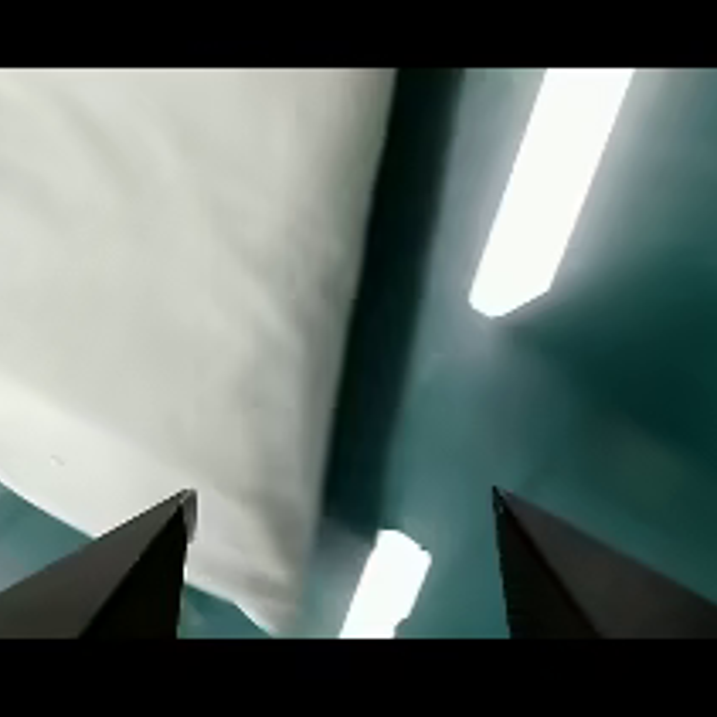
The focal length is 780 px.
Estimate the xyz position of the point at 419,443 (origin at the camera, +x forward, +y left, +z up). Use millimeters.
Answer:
(194, -15, -21)

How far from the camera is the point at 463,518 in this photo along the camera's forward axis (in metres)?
0.195

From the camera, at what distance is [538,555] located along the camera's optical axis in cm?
14.5

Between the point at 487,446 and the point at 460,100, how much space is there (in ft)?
0.251

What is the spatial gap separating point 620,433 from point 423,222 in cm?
6.0

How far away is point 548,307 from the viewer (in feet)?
0.534

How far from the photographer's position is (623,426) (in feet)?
0.534

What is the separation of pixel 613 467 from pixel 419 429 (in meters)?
0.046

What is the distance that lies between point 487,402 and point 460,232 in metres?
0.039

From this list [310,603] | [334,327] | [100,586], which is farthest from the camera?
[310,603]

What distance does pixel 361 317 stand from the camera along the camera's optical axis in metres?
0.188

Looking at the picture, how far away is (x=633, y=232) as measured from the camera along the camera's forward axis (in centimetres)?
14.9

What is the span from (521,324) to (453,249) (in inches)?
0.84

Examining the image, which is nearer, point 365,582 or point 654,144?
point 654,144

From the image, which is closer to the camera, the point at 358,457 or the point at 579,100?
the point at 579,100

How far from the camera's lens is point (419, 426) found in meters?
0.192

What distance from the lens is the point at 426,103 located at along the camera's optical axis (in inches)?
6.32

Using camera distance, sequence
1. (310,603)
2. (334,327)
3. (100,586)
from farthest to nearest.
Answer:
(310,603)
(334,327)
(100,586)

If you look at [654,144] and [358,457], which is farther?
[358,457]

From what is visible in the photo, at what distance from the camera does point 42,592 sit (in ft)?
0.360

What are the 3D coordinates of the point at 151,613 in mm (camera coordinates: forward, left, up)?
(139, 38, -47)

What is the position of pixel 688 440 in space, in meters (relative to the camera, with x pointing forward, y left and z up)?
(0.156, -0.064, -0.016)
